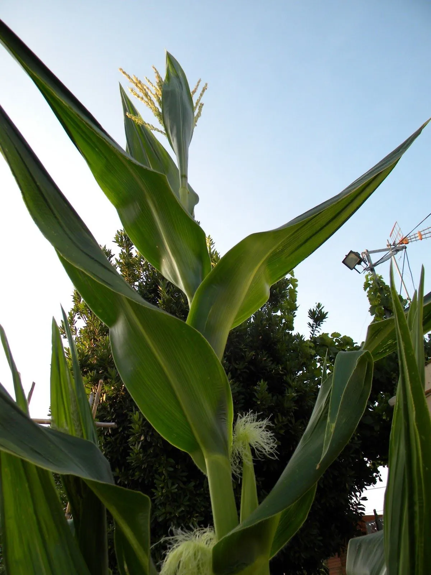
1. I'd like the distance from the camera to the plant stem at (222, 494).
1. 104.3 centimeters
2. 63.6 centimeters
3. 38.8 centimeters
2. 63.6 centimeters
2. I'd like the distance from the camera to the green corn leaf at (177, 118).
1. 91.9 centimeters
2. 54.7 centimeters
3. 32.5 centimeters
1. 91.9 centimeters
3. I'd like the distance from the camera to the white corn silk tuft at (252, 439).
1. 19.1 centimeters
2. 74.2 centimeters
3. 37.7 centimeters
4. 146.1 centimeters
2. 74.2 centimeters
